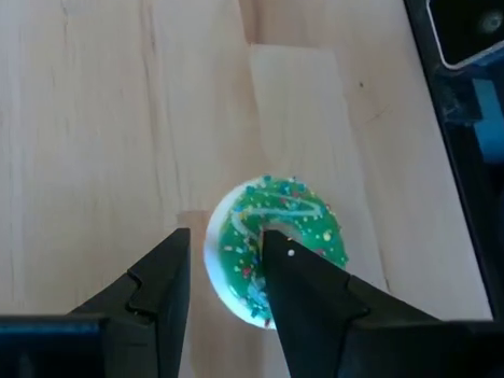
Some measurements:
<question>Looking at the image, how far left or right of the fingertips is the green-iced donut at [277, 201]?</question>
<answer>14 mm to the right</answer>
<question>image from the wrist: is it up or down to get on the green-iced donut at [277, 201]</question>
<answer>Up</answer>
